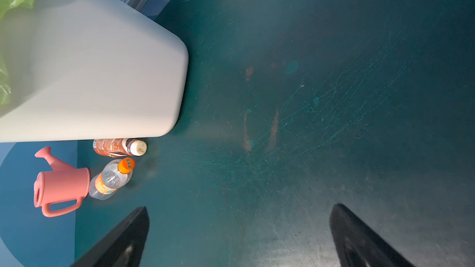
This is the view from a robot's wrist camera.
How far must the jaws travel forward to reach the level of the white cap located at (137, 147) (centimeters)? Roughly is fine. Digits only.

28

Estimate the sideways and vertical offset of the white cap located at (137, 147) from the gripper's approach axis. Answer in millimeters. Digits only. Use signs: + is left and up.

+214, -173

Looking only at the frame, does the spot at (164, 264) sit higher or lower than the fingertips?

lower

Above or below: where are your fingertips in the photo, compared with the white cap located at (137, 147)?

below

